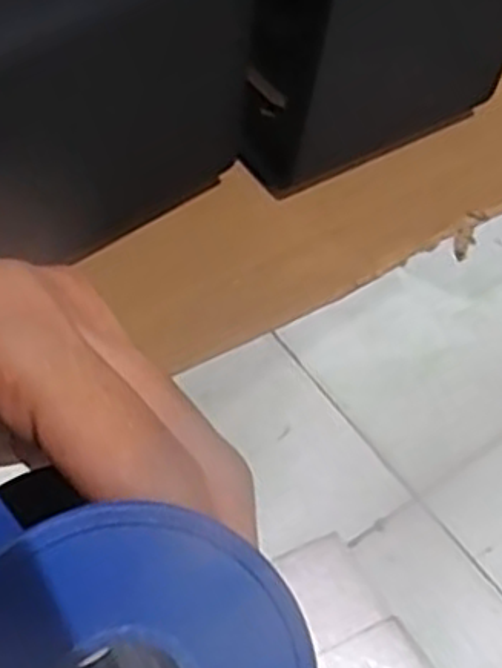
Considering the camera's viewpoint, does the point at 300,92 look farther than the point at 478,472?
Yes

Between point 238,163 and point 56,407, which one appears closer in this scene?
point 56,407

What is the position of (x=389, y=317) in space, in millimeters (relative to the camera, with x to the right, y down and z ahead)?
(119, -15, 817)

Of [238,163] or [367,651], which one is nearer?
[367,651]

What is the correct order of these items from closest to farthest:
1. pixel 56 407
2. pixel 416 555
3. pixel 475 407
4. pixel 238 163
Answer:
1. pixel 56 407
2. pixel 416 555
3. pixel 475 407
4. pixel 238 163

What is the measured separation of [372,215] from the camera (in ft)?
2.865

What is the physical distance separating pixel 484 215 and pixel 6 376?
794 mm

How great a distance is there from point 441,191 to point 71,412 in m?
0.786

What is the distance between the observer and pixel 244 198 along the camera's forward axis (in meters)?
0.857

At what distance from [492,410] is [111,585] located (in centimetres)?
65.9

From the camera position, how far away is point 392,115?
0.874m

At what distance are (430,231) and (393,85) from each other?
138mm

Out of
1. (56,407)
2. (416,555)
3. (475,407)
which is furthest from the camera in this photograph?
(475,407)

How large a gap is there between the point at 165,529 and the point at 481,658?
1.833 feet

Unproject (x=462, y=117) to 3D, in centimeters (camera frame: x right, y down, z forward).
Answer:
(21.5, -22.0, 95.1)

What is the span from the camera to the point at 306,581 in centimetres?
33.0

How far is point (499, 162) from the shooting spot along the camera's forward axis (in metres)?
0.934

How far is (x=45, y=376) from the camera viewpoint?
16.0 cm

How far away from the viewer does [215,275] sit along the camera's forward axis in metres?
0.808

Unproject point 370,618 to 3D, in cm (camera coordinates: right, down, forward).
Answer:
(4.0, 9.5, 32.8)

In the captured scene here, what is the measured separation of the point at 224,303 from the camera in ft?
2.601

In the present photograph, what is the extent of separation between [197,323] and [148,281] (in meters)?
0.057

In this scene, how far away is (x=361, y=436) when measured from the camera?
0.750 meters
